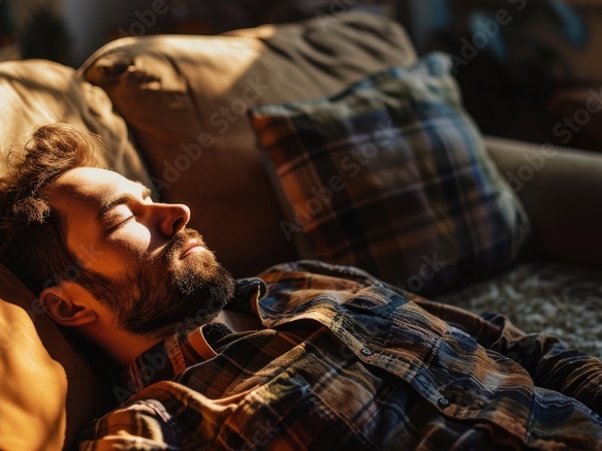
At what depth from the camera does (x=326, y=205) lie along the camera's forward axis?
67.1 inches

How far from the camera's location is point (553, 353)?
1.34 meters

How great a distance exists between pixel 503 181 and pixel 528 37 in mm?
2100

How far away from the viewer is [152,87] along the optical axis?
5.39ft

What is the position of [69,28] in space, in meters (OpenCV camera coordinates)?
(-1.10, -0.93, 3.67)

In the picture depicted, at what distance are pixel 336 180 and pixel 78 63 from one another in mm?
2279

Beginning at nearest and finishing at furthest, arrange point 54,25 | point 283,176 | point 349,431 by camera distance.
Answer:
point 349,431
point 283,176
point 54,25

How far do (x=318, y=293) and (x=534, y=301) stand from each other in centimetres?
64

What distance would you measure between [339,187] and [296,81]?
0.33m

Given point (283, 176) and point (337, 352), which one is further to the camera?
point (283, 176)

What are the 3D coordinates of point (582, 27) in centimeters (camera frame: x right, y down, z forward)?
(140, -99, 397)

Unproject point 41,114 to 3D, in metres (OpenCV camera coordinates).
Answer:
(-0.49, -0.21, 1.46)

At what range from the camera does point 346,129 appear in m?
1.74

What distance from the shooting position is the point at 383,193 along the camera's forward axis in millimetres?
1742

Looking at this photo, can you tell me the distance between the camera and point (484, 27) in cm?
379

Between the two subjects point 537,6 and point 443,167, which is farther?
point 537,6

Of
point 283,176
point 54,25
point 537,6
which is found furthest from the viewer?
point 537,6

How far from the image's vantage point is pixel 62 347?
3.52 feet

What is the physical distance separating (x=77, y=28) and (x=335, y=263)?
258 cm

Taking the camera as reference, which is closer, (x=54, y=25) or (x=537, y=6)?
(x=54, y=25)

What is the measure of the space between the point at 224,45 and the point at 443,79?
58 centimetres

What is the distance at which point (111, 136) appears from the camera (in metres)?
1.56

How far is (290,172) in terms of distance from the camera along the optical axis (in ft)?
5.54
